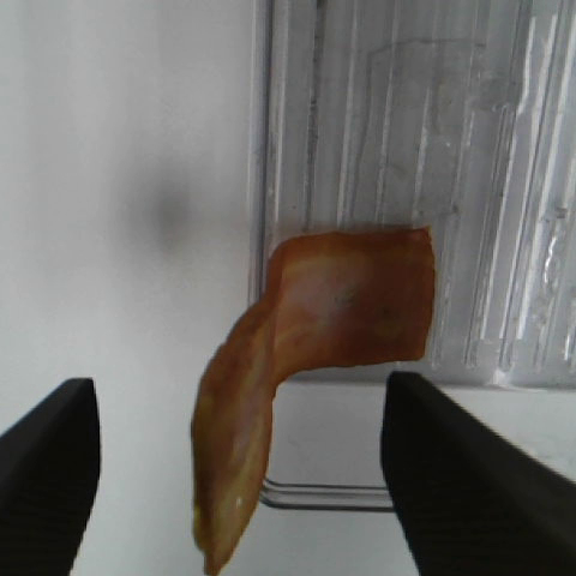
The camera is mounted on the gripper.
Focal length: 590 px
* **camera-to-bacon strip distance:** 7.1 inches
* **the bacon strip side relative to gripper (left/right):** Right
